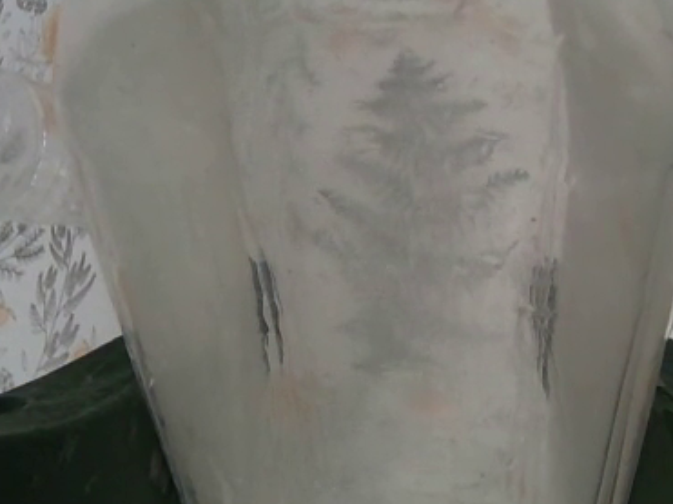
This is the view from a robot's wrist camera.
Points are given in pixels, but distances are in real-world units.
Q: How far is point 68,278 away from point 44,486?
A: approximately 35.7cm
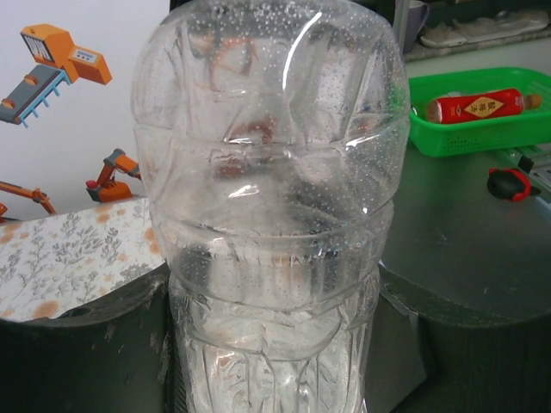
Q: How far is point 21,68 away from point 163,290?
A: approximately 72.3cm
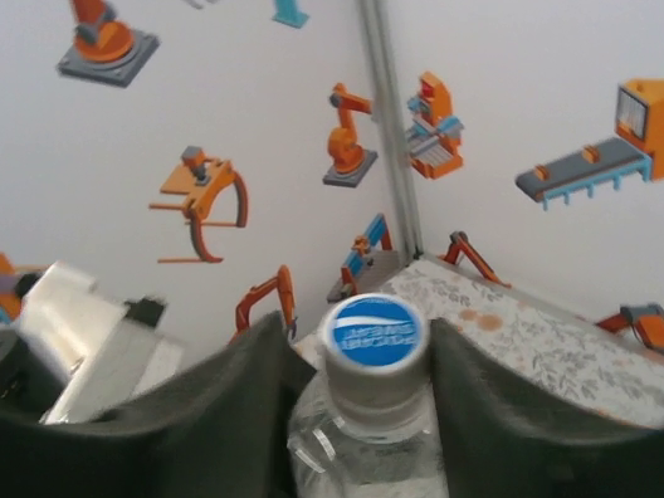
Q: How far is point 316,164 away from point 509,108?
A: approximately 32.4cm
